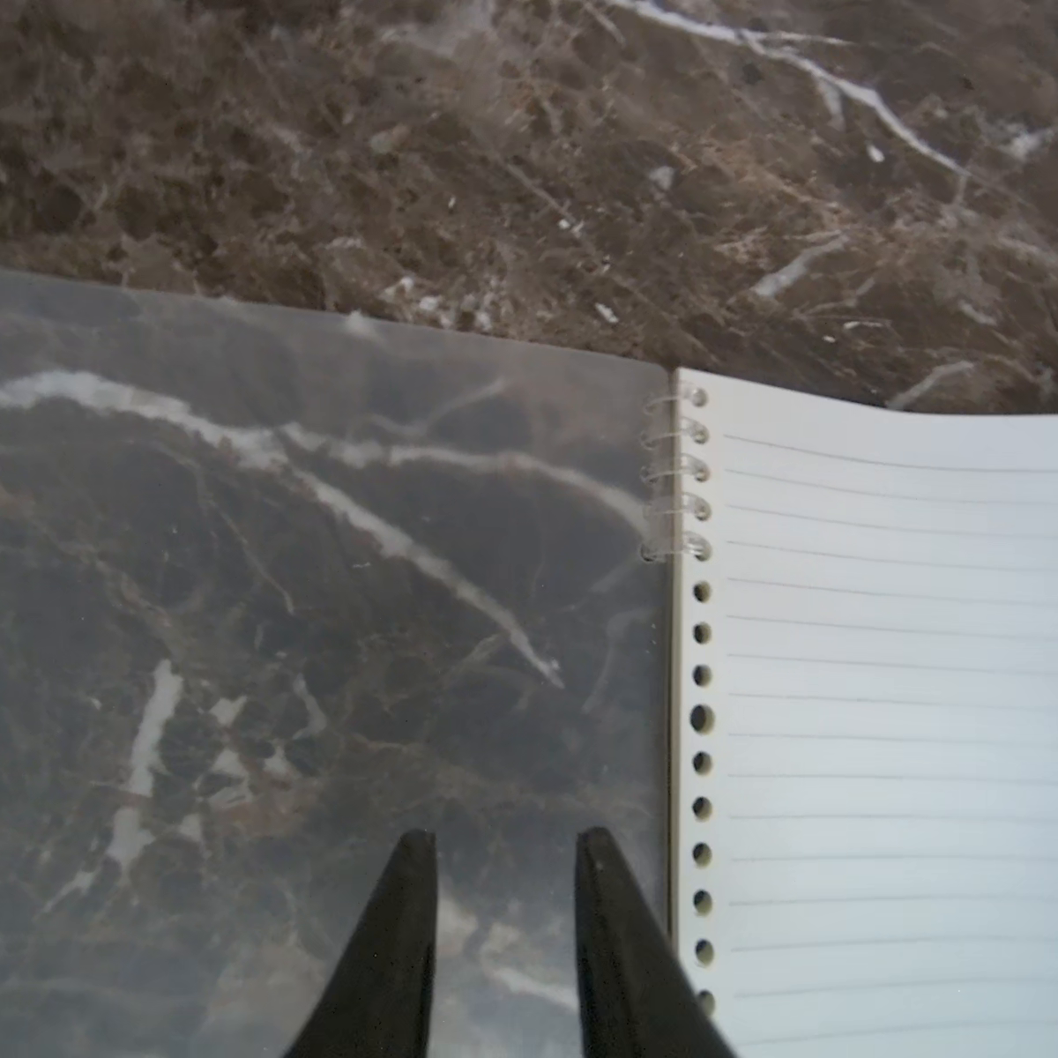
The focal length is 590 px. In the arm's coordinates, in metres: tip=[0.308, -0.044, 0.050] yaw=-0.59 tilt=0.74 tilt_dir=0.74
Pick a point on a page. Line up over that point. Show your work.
Page: pixel (1016, 629)
Where the gripper would land: (462, 809)
Offset right in the picture ≈ 0.163 m
Offset up in the picture ≈ 0.041 m
Picture right, in the arm's axes = (cos(yaw), sin(yaw)) = (cos(-0.59), sin(-0.59)) = (0.831, -0.556)
Picture up, in the arm's axes = (-sin(yaw), cos(yaw)) = (0.556, 0.831)
Move = offset right · picture right + offset up · picture up = 0.163 · (0.831, -0.556) + 0.041 · (0.556, 0.831) = (0.158, -0.057) m
Goal = tip + move = (0.308, -0.044) + (0.158, -0.057) = (0.466, -0.101) m
Length of the move = √(0.158² + (-0.057)²) = 0.168 m
Lined up to begin with (within 0.02 m)? 0.168 ≥ 0.02, so no
